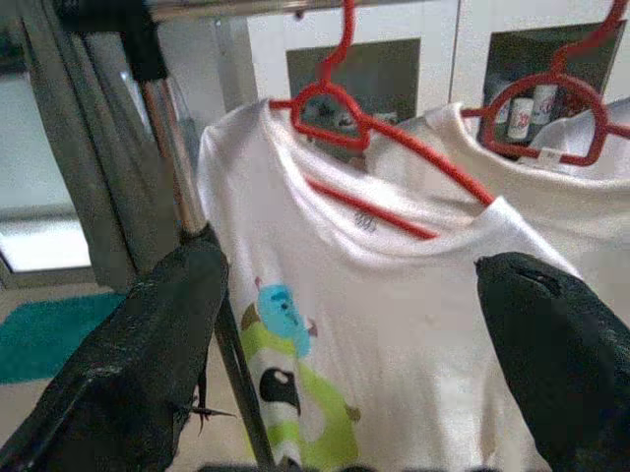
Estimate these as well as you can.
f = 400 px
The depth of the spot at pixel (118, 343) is 6.3 centimeters.
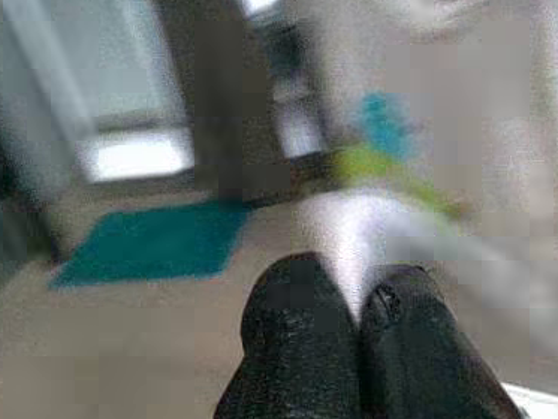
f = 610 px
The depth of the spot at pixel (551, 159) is 47.2 centimeters.
